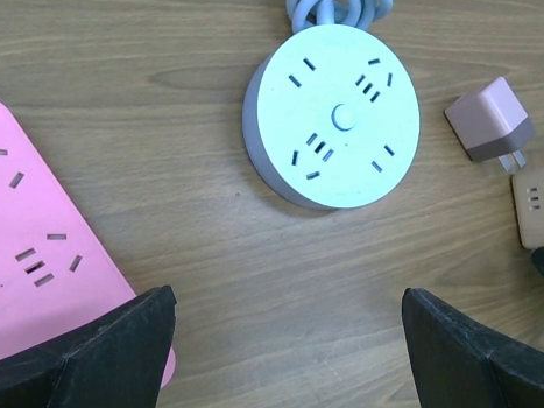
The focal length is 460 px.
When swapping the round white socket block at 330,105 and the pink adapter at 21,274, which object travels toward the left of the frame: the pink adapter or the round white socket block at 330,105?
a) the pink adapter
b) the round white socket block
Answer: b)
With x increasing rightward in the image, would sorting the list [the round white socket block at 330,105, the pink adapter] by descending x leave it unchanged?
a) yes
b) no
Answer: a)
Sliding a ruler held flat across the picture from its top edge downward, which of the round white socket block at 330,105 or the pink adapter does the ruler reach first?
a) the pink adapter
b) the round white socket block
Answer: b)
